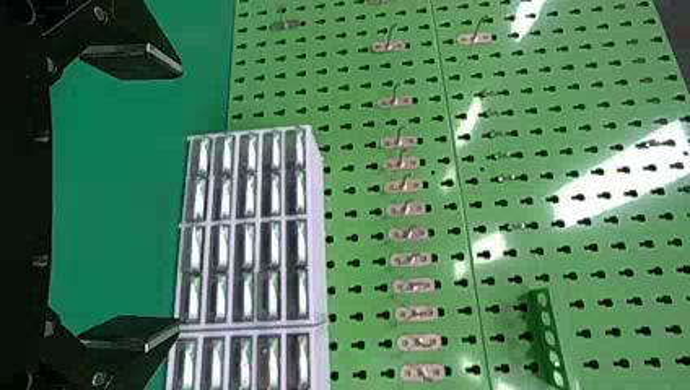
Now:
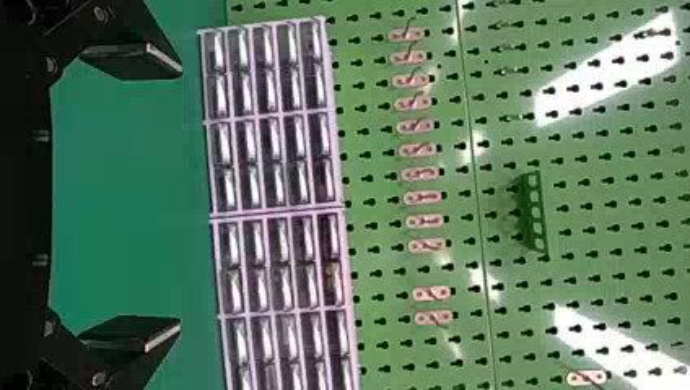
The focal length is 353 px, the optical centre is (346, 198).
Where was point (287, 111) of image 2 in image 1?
[264, 217]
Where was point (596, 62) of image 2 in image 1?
[600, 171]
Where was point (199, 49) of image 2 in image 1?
[186, 154]
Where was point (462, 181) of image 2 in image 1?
[462, 296]
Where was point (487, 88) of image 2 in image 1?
[485, 195]
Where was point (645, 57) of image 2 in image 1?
[652, 167]
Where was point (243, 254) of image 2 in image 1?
[198, 378]
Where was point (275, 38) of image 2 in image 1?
[261, 145]
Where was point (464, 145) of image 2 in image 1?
[462, 255]
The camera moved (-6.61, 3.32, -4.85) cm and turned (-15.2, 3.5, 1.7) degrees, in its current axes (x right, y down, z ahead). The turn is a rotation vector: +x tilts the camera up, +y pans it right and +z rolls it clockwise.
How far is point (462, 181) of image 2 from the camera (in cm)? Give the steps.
Same point in image 1: (462, 296)
Lens distortion: small
With the camera's turn undone = (462, 296) rotated by (15.2, -3.5, -1.7) degrees = (436, 196)
Parallax in x = 436 - 462 = -26 px
Pixels from centre = 436 - 346 = 90 px
Depth = (focal length × move right - pixels from centre × move ahead) / parallax = (353 × (-6.61) - 90 × (-4.85)) / (-26) = (-2333.33 - (-436.5)) / (-26) = -1896.83 / (-26) = 73.0 cm
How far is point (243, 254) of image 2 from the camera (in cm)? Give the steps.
Same point in image 1: (198, 378)
Lens distortion: small
With the camera's turn undone = (198, 378) rotated by (15.2, -3.5, -1.7) degrees = (191, 279)
Parallax in x = 191 - 243 = -52 px
Pixels from centre = 191 - 346 = -155 px
Depth = (focal length × move right - pixels from centre × move ahead) / parallax = (353 × (-6.61) - (-155) × (-4.85)) / (-52) = (-2333.33 - 751.75) / (-52) = -3085.08 / (-52) = 59.3 cm
